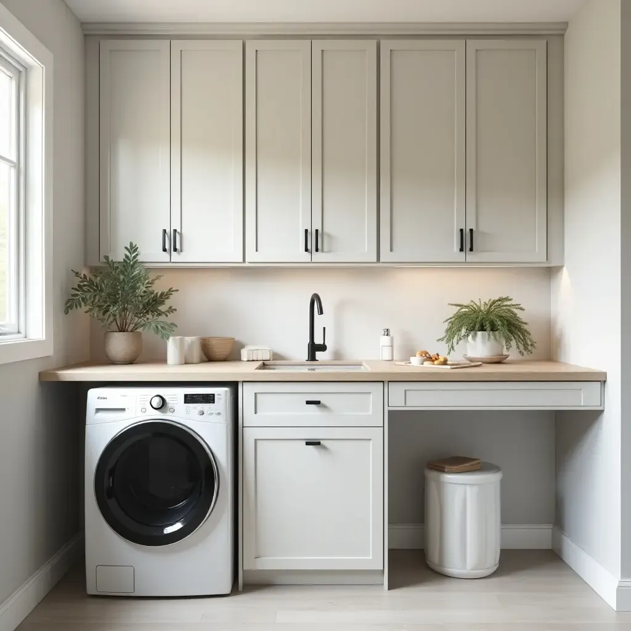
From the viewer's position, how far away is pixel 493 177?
2.95 meters

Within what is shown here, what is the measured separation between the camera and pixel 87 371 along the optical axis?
2.58 meters

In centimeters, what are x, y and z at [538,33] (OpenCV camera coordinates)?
(108, -136, 295)

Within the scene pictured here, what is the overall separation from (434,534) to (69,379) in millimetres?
1757

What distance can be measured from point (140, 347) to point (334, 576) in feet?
4.55

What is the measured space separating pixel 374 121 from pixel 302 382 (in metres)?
1.31

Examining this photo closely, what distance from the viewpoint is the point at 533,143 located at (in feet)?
9.68

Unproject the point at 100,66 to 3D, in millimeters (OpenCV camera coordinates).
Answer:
(-1037, -1204, 2951)

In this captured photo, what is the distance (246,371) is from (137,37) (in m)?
1.73

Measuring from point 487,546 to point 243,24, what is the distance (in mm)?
2678

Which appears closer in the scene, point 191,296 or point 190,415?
point 190,415

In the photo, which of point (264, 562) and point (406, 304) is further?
point (406, 304)

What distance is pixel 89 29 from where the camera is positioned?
116 inches

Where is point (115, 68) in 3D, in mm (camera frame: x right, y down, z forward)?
(-968, -1194, 2957)

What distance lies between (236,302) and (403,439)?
113 centimetres

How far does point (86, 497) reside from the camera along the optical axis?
2539 mm

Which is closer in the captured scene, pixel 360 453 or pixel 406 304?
pixel 360 453

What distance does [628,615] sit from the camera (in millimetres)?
2398

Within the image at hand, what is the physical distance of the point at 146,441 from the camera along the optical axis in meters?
2.52

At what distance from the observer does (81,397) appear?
3.10m

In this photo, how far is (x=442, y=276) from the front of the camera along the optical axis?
322 centimetres
